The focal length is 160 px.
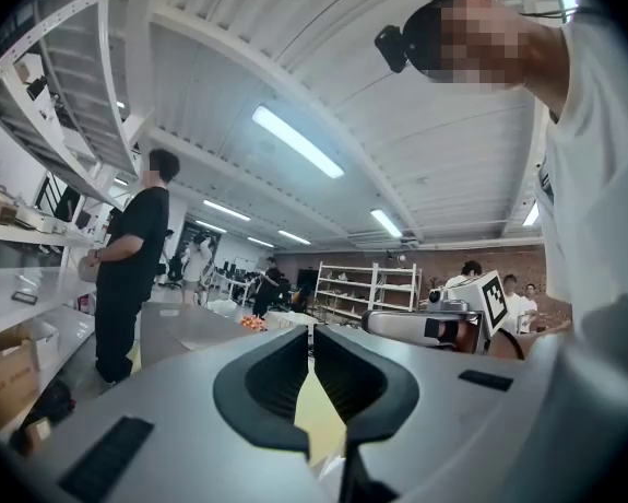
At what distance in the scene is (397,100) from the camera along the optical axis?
45.65 inches

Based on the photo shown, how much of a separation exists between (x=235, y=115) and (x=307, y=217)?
2.740m

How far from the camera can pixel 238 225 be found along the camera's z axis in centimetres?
516.2

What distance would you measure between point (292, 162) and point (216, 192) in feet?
8.709

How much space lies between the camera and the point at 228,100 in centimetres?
141.1

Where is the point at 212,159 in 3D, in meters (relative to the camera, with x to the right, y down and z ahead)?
(-1.796, -1.628, 2.414)

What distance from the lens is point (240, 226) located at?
5177 mm

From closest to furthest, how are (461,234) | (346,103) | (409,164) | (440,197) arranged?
(346,103), (409,164), (440,197), (461,234)

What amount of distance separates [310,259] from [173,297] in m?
4.448

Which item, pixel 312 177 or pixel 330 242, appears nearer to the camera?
pixel 312 177

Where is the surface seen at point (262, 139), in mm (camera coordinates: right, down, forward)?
(-733, -1604, 2033)

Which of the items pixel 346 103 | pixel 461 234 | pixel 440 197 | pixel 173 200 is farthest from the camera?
pixel 173 200

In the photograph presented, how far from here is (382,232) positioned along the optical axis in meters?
4.369

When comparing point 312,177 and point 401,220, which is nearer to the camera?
point 312,177

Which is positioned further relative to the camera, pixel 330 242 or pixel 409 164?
pixel 330 242

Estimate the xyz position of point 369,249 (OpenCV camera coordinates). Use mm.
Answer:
(1685, -43, 4878)

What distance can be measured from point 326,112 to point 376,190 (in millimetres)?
1670

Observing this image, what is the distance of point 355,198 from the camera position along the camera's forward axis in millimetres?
3121

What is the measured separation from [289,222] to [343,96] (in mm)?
3913

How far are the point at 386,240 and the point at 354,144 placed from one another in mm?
3235

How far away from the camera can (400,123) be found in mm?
1400

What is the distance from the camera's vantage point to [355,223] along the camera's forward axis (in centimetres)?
424.2

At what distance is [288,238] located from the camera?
5680 mm
